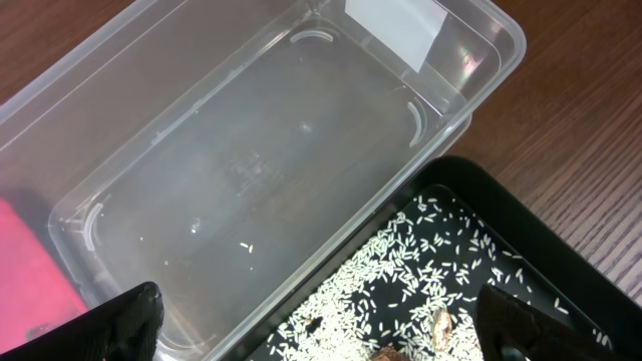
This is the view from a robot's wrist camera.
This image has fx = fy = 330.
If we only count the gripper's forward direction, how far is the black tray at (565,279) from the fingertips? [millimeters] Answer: 97
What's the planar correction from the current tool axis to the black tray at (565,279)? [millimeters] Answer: right 164 / down 78
